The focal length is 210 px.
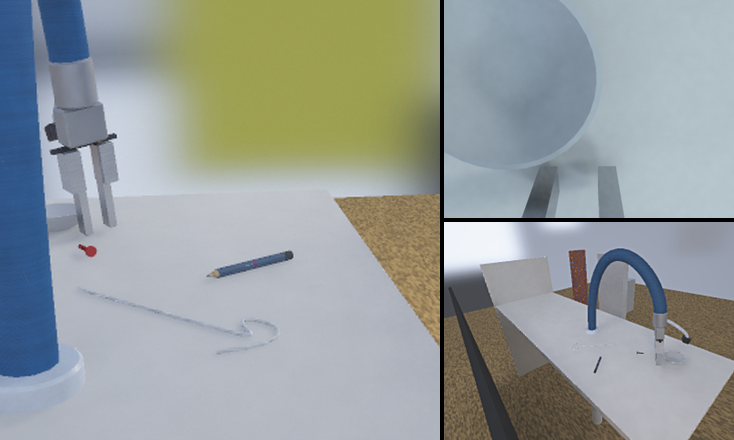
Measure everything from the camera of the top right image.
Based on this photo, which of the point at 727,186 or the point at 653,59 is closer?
the point at 653,59

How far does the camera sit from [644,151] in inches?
5.85

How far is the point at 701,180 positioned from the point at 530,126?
13.5 centimetres

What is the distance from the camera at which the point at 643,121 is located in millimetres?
141

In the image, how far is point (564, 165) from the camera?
14.5cm

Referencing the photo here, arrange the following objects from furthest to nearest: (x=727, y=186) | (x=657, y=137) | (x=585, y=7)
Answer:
(x=727, y=186), (x=657, y=137), (x=585, y=7)

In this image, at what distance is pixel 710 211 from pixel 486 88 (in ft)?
0.631

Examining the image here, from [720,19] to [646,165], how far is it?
105 millimetres

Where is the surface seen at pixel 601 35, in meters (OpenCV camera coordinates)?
(0.007, -0.043, 0.121)

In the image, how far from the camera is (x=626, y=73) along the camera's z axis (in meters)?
0.130

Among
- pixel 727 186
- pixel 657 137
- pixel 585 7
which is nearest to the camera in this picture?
pixel 585 7

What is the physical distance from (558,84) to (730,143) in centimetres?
13.2

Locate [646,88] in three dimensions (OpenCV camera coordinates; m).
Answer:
(0.037, -0.013, 0.134)

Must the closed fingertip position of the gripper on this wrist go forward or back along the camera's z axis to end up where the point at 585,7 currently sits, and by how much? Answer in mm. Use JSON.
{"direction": "back", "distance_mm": 26}

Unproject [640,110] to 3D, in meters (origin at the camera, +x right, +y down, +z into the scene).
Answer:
(0.034, 0.001, 0.139)

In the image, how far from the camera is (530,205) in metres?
0.108

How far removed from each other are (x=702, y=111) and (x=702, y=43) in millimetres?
45

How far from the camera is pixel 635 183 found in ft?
0.511

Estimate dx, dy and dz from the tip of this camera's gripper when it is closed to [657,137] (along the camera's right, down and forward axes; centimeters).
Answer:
(5.5, -2.6, 0.4)

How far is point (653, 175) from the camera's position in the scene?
15.6 cm

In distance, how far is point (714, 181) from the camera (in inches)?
6.46

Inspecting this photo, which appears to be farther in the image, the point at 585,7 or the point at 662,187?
the point at 662,187

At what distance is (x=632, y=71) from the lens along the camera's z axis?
13.0 centimetres

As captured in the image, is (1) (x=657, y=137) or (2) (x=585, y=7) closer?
(2) (x=585, y=7)

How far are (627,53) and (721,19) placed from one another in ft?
0.197

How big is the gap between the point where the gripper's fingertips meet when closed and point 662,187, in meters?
0.067
